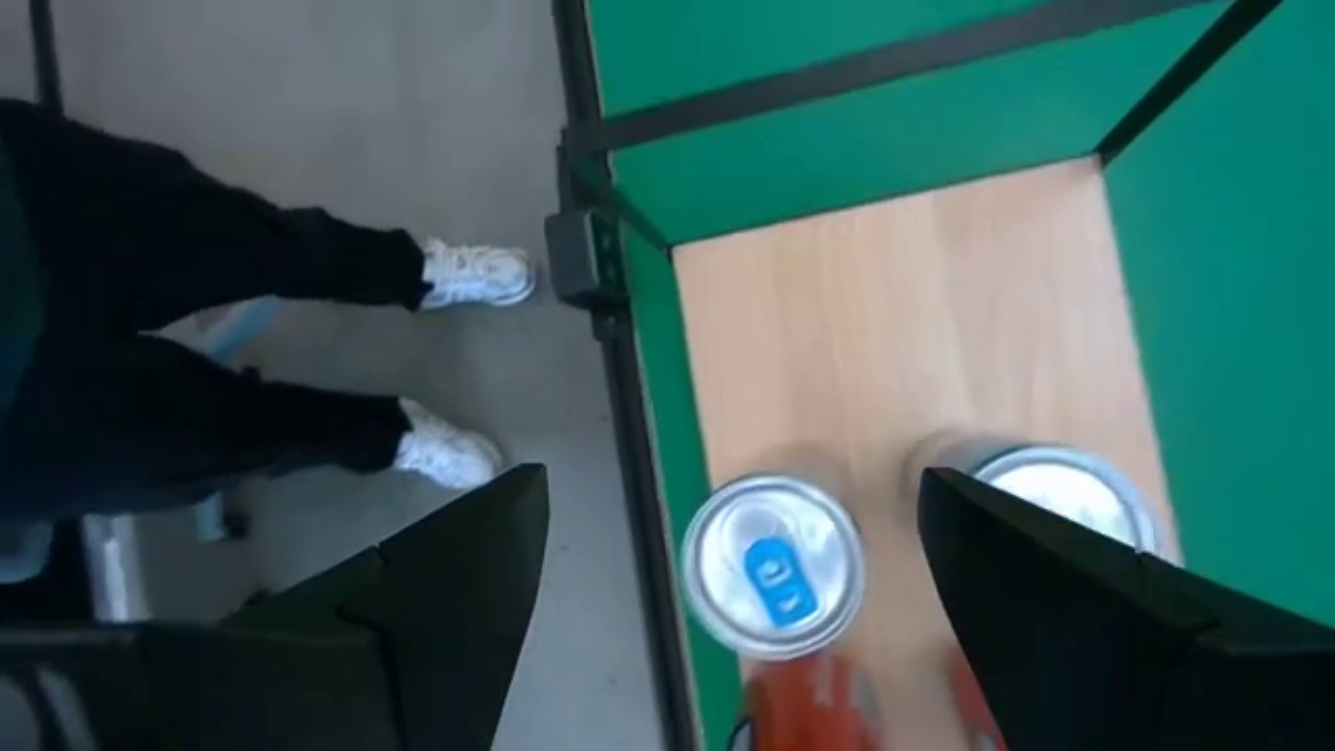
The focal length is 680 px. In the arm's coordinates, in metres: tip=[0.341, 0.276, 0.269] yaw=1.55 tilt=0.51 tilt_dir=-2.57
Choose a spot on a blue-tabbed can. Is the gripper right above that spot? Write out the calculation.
Blue-tabbed can: pixel (772, 568)
Where the gripper would land: (831, 446)
Gap right in the picture ~ -0.005 m
Gap up in the picture ~ -0.028 m
Picture right, in the arm's axes = (cos(yaw), sin(yaw)) = (cos(1.55), sin(1.55)) = (0.021, 1.000)
Picture up, in the arm's axes = (-sin(yaw), cos(yaw)) = (-1.000, 0.021)
Move = gap right * picture right + gap up * picture up = -0.005 * (0.021, 1.000) + (-0.028) * (-1.000, 0.021) = (0.028, -0.006) m
New position = tip + move = (0.341, 0.276) + (0.028, -0.006) = (0.369, 0.270) m
Distance to move = sqrt(0.028**2 + (-0.006)**2) = 0.029 m
Lined up (within 0.02 m)? 0.029 >= 0.02, so no
